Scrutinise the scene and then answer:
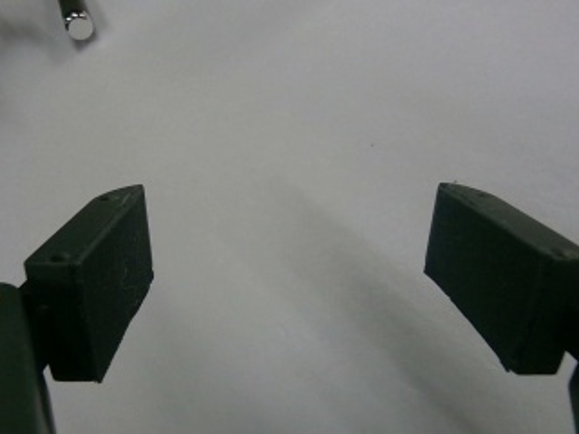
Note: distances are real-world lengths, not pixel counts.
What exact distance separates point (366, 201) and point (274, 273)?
4.8 cm

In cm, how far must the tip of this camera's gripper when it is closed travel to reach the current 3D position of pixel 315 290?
4.4

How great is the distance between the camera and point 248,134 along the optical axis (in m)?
0.197

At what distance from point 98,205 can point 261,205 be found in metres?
0.092

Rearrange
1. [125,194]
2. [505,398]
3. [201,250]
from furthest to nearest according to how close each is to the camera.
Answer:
1. [201,250]
2. [505,398]
3. [125,194]

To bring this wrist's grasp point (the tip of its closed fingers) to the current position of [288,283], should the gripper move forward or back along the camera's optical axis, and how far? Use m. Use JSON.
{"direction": "forward", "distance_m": 0.042}

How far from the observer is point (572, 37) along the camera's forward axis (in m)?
0.177

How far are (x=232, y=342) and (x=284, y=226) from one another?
0.169ft

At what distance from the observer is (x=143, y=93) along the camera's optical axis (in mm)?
234

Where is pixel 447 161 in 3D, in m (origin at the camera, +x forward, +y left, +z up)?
(0.163, -0.063, 0.022)

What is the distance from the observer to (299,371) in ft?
0.452

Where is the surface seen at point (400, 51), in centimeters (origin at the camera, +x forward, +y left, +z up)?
(19.8, -5.5, 8.2)

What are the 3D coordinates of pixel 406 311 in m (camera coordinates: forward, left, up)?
(0.139, -0.040, -0.033)

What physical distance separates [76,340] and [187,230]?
11.2cm

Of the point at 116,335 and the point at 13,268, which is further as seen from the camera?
the point at 13,268

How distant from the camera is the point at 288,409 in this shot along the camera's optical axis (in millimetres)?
133

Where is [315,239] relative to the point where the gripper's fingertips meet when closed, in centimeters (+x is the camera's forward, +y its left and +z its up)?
(4.8, -1.0, -0.3)

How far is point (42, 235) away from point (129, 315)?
0.148 metres

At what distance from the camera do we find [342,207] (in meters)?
0.165

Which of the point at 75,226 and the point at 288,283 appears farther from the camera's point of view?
the point at 288,283

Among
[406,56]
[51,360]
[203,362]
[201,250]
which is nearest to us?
[51,360]

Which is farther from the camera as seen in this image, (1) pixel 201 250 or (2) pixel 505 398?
(1) pixel 201 250

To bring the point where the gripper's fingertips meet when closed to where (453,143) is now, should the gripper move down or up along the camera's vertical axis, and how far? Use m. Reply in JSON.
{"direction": "up", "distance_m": 0.037}

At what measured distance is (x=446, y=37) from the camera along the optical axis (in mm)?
196

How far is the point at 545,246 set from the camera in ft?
0.244

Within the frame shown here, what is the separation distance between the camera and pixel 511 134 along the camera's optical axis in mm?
162
